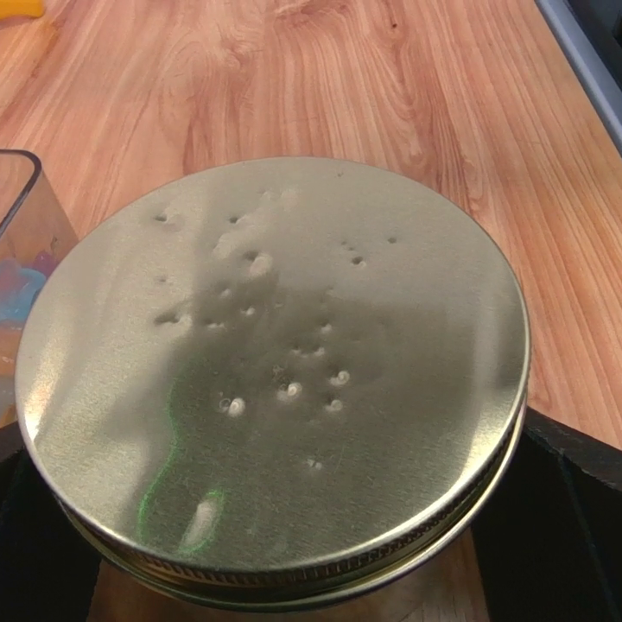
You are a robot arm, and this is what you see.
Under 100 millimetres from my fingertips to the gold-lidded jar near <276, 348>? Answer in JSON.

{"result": true}

